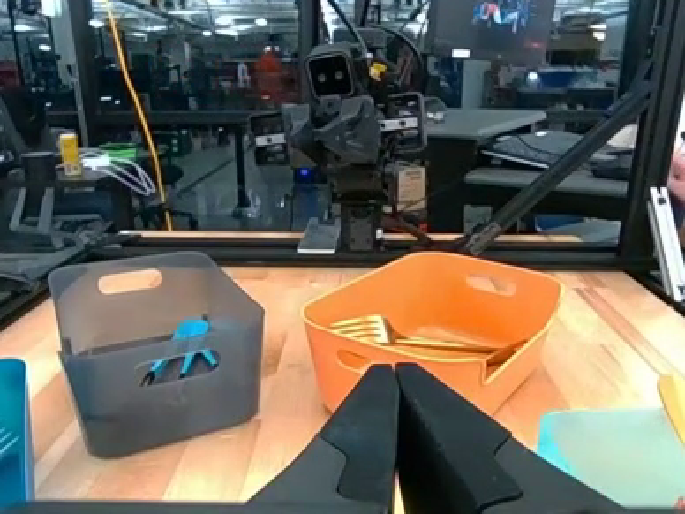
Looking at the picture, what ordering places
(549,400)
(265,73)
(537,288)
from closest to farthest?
(549,400), (537,288), (265,73)

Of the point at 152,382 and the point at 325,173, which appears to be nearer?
the point at 152,382

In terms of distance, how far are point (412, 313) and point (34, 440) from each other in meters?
0.33

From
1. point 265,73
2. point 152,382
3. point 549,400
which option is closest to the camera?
point 152,382

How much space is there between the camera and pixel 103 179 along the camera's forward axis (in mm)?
2055

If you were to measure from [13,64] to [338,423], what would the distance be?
163.07 inches

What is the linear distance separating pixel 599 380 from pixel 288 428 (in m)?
0.26

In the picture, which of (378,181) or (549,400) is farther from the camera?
(378,181)

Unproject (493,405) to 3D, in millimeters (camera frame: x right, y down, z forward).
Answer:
(108, 107, 406)

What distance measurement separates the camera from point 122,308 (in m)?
0.54

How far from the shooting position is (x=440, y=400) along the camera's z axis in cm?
8.6

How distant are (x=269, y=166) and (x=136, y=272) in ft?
0.62

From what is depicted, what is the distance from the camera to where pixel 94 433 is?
0.37 meters

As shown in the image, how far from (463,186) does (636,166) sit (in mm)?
413

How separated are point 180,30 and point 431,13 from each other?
295.2 centimetres

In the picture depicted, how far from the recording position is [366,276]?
0.48 m

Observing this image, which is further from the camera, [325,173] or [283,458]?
[325,173]

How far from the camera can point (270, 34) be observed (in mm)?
3557

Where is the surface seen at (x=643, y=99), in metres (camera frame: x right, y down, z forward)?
(0.355, -0.185, 0.684)

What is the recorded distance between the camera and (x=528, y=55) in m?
1.32

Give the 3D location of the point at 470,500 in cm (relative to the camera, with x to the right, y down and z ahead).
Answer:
(1.4, 2.6, 6.0)

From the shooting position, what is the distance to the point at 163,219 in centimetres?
267.9

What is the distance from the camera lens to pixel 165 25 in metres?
3.54
